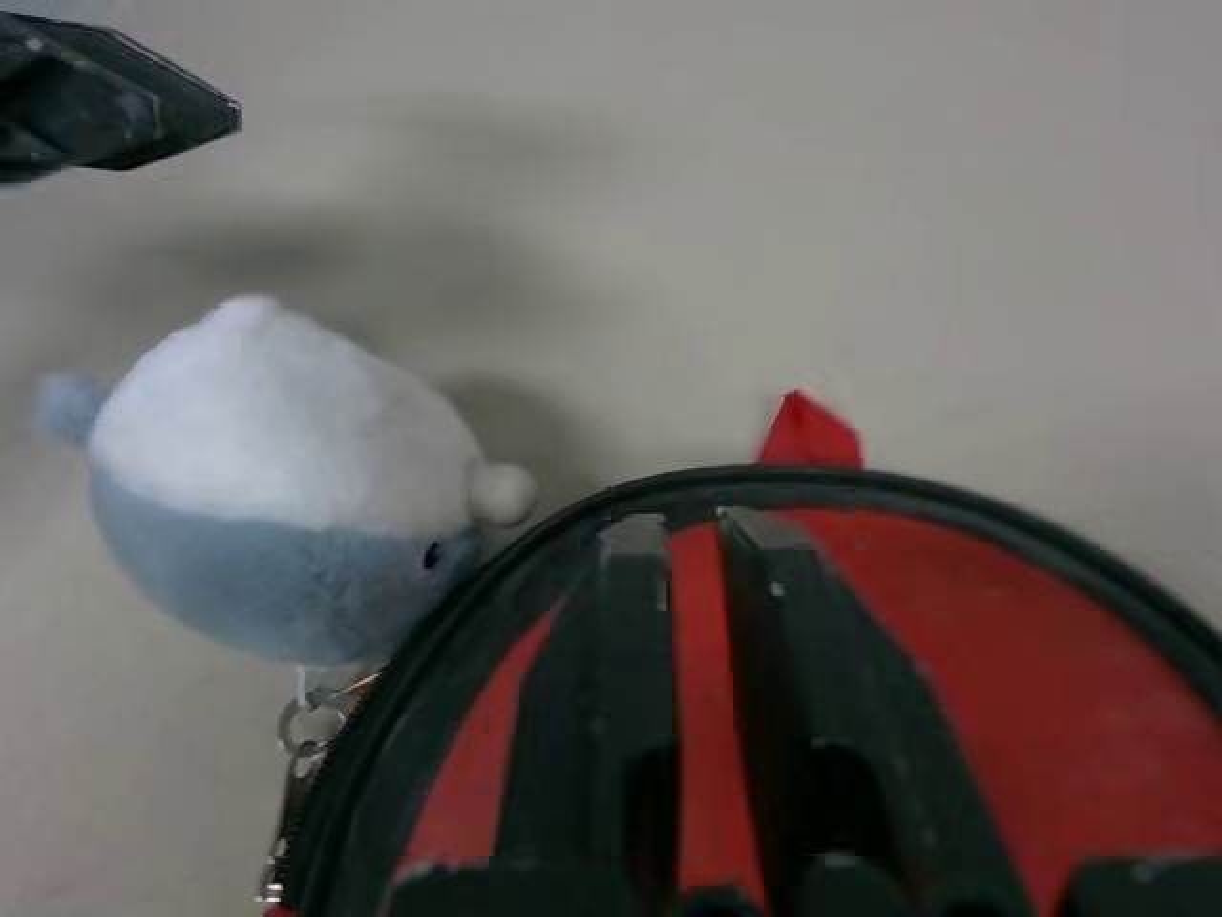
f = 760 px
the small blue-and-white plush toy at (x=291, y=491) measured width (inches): 3.1
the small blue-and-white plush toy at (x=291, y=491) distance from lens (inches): 5.6
